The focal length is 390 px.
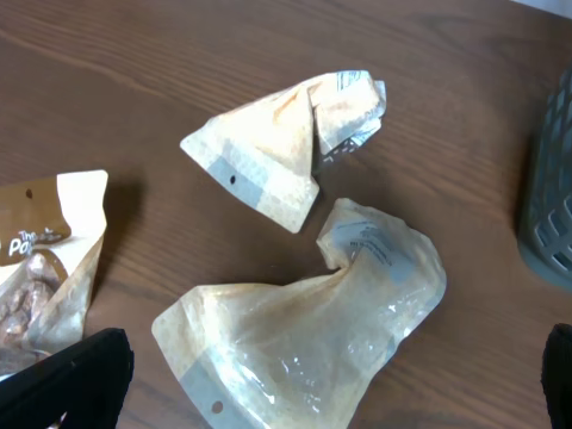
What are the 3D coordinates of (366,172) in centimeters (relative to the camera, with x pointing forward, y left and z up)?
(37.5, -7.9, 4.1)

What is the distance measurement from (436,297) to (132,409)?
0.781 feet

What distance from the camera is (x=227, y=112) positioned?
40.5 centimetres

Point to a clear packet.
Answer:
(311, 323)

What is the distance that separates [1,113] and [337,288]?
37.3cm

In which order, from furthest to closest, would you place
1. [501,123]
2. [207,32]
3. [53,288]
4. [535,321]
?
[207,32]
[501,123]
[535,321]
[53,288]

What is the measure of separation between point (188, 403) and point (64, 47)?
397 millimetres

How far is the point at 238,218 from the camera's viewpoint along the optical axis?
0.35 metres

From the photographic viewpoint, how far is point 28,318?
28.2cm

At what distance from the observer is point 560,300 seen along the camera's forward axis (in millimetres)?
319

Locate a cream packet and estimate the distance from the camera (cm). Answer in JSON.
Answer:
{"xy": [287, 149], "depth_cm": 33.2}

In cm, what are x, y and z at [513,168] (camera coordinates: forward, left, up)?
(38.0, -23.3, 4.7)

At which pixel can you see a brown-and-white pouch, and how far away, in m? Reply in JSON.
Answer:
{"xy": [18, 275], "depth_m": 0.291}

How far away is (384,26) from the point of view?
473mm

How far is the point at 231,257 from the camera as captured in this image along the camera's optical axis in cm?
33.3

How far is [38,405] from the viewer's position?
69 mm

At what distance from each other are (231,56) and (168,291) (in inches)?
10.69

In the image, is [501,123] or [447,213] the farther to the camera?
[501,123]

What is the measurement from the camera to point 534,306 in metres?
0.32

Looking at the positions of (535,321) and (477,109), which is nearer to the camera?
(535,321)
